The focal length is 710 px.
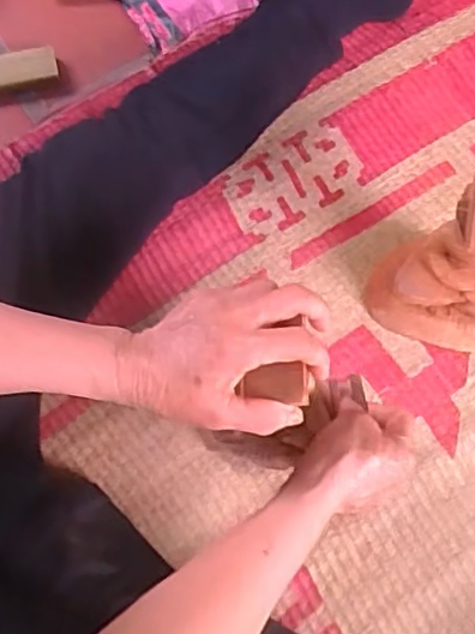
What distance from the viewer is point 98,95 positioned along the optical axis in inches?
27.21

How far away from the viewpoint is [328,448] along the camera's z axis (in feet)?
1.722

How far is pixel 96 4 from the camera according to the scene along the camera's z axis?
0.711 m

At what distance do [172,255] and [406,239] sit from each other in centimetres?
22.8

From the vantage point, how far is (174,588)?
0.445m

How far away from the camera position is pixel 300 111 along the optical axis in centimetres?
71.6

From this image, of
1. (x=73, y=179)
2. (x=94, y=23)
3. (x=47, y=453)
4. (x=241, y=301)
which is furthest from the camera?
(x=94, y=23)

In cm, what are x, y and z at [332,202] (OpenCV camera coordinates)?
(9.4, -11.4, 70.0)

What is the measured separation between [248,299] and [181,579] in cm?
17.5

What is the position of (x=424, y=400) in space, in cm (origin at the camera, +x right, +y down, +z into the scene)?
(16.7, 7.3, 67.4)

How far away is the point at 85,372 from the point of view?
0.452m

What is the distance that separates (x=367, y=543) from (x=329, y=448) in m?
0.158

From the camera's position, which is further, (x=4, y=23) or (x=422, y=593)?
(x=4, y=23)

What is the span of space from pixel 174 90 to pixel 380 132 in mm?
225

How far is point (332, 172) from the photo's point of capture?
2.307ft

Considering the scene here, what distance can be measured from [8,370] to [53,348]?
1.18 inches

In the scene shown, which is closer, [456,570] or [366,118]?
[456,570]

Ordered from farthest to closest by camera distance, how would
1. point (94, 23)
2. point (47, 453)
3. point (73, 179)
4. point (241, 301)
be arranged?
1. point (94, 23)
2. point (47, 453)
3. point (73, 179)
4. point (241, 301)

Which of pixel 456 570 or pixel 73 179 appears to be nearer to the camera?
pixel 73 179

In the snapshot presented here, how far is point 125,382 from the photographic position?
46.2 cm

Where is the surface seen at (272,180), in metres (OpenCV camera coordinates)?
(0.035, -0.135, 0.693)

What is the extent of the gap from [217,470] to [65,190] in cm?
27.5

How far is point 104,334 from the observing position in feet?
1.565
